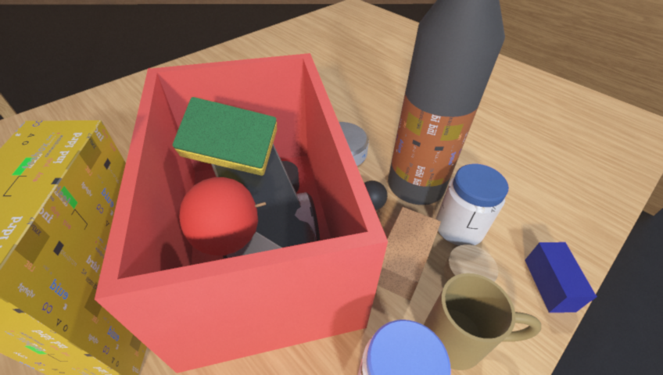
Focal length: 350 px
Between point (73, 89) and the sponge at pixel (226, 136), the greater distance from the camera belongs to point (73, 89).
Between the block at pixel (559, 277) and point (322, 202), the greater distance from the camera belongs to point (322, 202).
Between point (493, 261) and point (444, 336), the greater distance from the camera belongs to point (493, 261).
Between point (428, 106) and point (498, 251), the greater distance from the camera belongs to point (498, 251).
Seen from the camera, the box at pixel (407, 252) lies at a depth of 40 centimetres.
The camera sees the jar at pixel (471, 204) at a depth of 40 centimetres.
From where the picture was taken, point (471, 319) is about 39 centimetres away.
